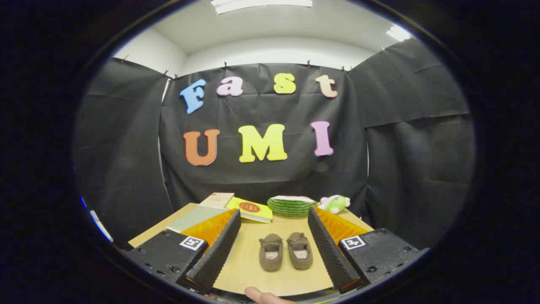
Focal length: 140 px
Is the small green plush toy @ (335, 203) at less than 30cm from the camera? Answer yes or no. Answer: No
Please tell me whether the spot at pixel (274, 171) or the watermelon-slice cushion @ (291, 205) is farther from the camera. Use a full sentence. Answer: Looking at the spot at pixel (274, 171) and the watermelon-slice cushion @ (291, 205), the one further back is the spot at pixel (274, 171).
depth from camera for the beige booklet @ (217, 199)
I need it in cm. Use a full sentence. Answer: The distance from the camera to the beige booklet @ (217, 199) is 78.8cm.
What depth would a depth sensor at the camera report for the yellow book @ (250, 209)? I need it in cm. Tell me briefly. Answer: The yellow book @ (250, 209) appears at a camera distance of 74.1cm.
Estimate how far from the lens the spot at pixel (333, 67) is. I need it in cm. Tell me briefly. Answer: The camera depth at the spot at pixel (333, 67) is 100.6cm.
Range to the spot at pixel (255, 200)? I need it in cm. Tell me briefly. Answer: The spot at pixel (255, 200) sits 98.9cm from the camera.
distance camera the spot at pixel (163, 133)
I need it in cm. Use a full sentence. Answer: From where the picture was taken, the spot at pixel (163, 133) is about 95.9cm away.
